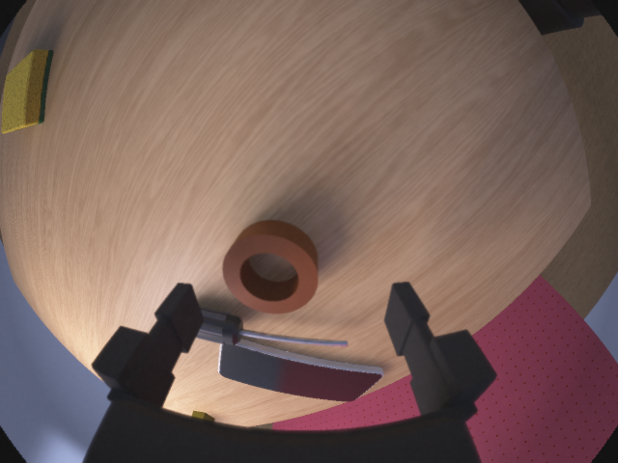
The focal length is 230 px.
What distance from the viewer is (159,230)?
0.128 meters

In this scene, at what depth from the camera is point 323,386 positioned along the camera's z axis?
7.24 inches

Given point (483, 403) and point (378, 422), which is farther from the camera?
point (378, 422)

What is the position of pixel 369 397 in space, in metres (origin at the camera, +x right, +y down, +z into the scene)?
(0.165, 0.455, 0.489)

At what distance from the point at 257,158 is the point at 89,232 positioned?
0.567 ft

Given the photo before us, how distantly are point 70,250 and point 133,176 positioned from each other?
154 millimetres

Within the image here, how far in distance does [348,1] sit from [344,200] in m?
0.110

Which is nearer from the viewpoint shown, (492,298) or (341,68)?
(341,68)

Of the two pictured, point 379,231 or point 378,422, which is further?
point 378,422

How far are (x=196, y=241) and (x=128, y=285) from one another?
3.99 inches

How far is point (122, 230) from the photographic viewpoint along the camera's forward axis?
0.130 meters

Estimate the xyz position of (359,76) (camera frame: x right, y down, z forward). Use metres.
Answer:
(0.024, -0.075, 0.090)

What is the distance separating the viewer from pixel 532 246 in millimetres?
124

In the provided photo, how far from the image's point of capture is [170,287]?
0.149 m

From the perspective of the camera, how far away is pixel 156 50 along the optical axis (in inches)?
3.16

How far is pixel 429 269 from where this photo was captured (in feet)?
0.438

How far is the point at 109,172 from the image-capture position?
111mm

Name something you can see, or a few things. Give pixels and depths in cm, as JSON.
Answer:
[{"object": "screwdriver", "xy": [233, 331], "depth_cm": 13.7}, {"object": "phone", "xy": [295, 372], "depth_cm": 17.3}]
